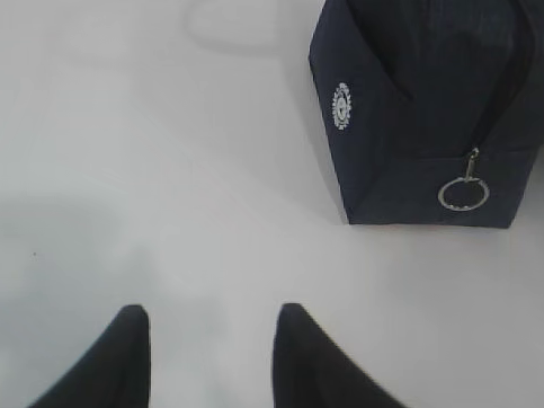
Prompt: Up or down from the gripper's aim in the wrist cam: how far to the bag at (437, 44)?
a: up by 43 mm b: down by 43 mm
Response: a

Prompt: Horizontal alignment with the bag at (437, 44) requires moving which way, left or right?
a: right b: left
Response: a

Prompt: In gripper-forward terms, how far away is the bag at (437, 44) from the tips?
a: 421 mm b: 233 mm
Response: b

